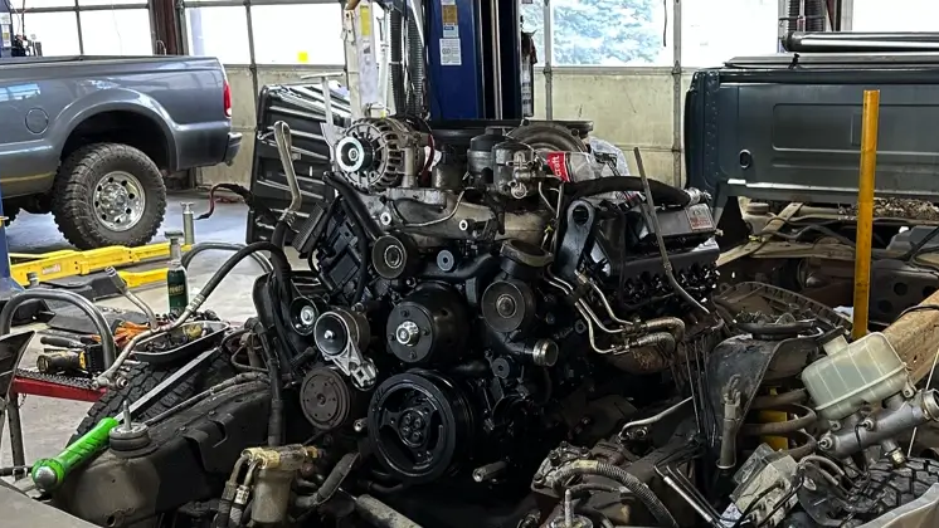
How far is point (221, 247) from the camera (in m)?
4.133
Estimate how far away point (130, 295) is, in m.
4.535
